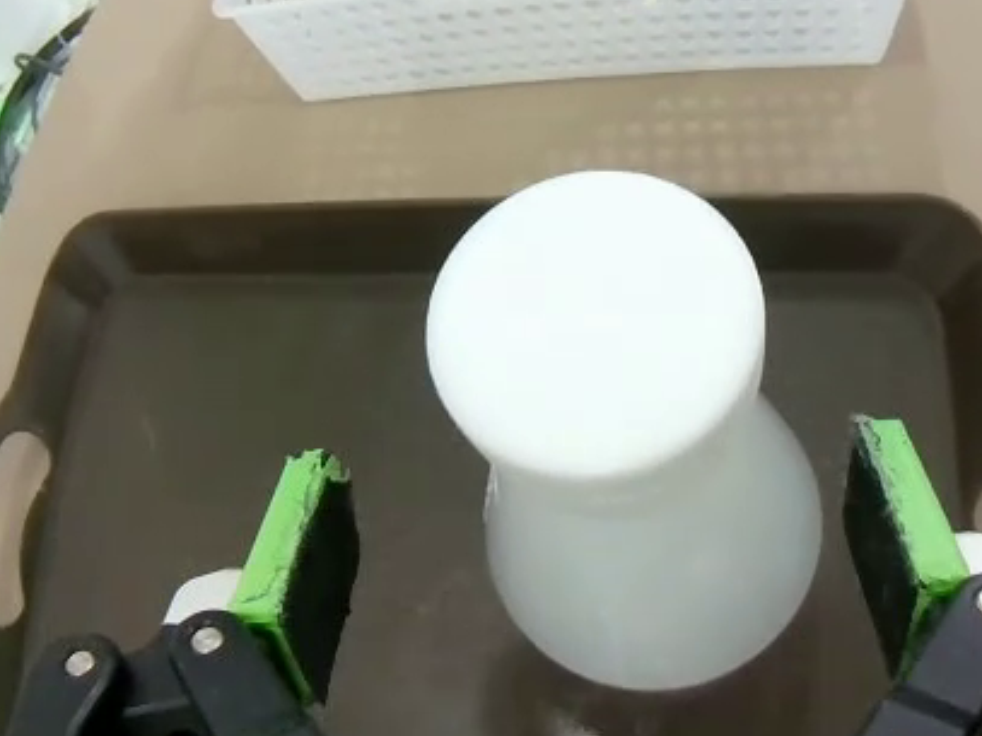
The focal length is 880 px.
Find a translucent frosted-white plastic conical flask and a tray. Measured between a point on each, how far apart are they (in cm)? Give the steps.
Translucent frosted-white plastic conical flask: at (597, 310), depth ~ 12.6 cm
Tray: at (206, 343), depth ~ 33.7 cm
Offset in the image plane ~ 16.1 cm
Depth offset = 33.7 - 12.6 = 21.1 cm
Distance = sqrt(offset in the image plane**2 + depth offset**2) = sqrt(16.1**2 + 21.1**2) = 26.5 cm
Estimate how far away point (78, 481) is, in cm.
31.6
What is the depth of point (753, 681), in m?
0.248
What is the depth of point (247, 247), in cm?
34.1
